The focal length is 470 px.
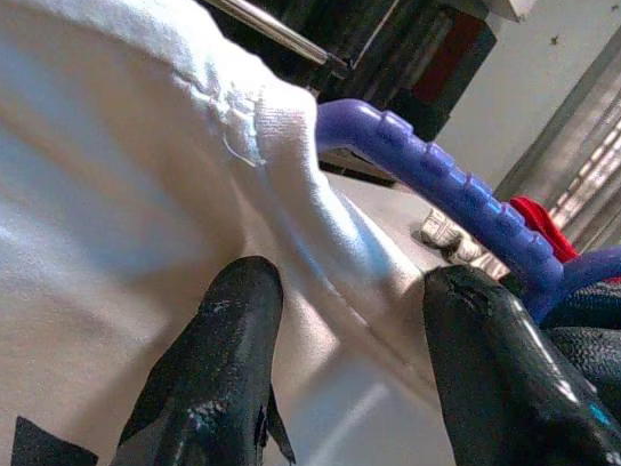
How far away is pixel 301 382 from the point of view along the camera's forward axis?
10.6 cm

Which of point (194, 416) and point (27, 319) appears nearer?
point (194, 416)

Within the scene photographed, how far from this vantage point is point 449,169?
81 mm

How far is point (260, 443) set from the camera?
70 millimetres

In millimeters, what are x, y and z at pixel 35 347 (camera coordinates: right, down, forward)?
(-56, 23, 94)

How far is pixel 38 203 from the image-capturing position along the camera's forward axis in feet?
0.283

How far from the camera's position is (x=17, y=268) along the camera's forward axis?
86 mm

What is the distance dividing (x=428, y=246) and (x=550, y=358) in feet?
2.661

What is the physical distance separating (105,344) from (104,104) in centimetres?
5.0

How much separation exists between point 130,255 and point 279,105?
44mm

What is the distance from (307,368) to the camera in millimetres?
106

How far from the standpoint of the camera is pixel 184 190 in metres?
0.091

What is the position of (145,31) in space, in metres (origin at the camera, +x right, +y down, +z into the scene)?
(-0.025, -0.030, 0.070)

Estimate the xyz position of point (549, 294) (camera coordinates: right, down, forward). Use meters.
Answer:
(0.048, 0.012, 0.093)

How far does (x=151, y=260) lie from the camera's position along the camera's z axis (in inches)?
3.82

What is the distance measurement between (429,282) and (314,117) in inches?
1.64

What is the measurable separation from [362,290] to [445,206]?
2.6cm

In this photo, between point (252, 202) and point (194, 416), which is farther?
point (252, 202)

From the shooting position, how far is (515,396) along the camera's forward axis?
62 mm

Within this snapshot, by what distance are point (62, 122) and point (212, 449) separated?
5.9 centimetres

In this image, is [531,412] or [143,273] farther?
[143,273]
